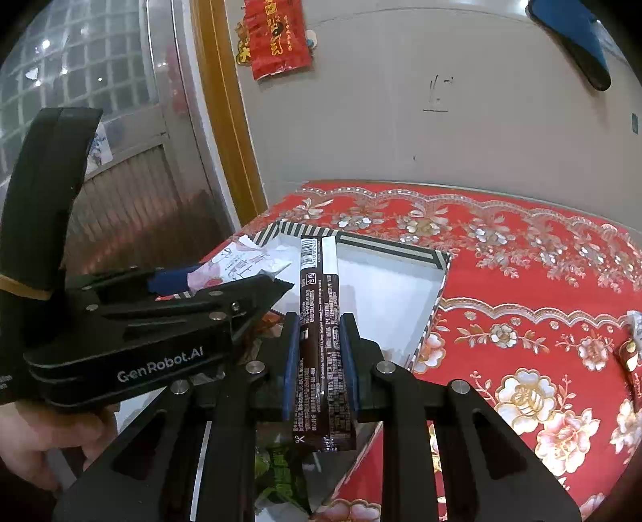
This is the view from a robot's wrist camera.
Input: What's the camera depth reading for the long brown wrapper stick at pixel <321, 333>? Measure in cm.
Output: 12.2 centimetres.
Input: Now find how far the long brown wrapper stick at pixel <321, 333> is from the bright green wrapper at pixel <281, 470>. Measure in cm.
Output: 8.3 centimetres.
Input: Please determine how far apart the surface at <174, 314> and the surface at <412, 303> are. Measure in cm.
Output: 19.6 centimetres.
